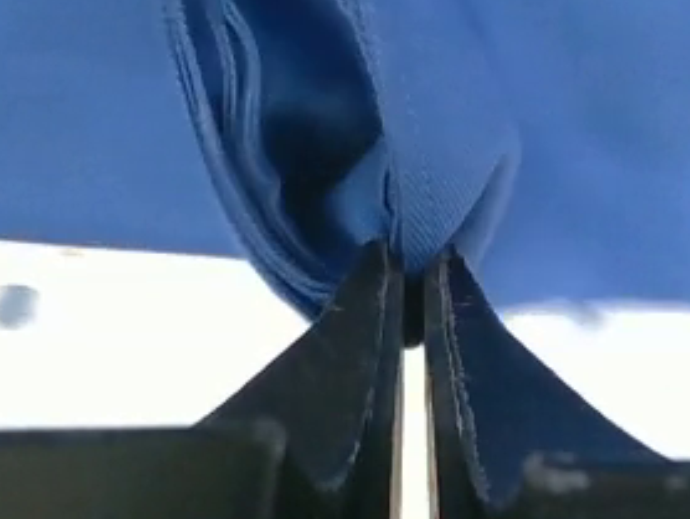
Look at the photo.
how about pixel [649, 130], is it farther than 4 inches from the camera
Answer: Yes.
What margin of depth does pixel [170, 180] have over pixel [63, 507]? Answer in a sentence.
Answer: Subtracting the depth of pixel [63, 507] from that of pixel [170, 180] gives 7.3 inches.
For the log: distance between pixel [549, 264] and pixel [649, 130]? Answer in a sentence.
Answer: The straight-line distance between pixel [549, 264] and pixel [649, 130] is 1.6 inches.
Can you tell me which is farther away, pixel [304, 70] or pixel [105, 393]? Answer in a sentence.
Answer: Between pixel [304, 70] and pixel [105, 393], the object deeper in the scene is pixel [105, 393].
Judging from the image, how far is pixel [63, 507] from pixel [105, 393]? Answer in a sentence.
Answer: From pixel [63, 507] to pixel [105, 393] it is 9.3 inches.
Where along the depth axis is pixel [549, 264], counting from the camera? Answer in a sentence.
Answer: The scene depth at pixel [549, 264] is 9.2 inches.
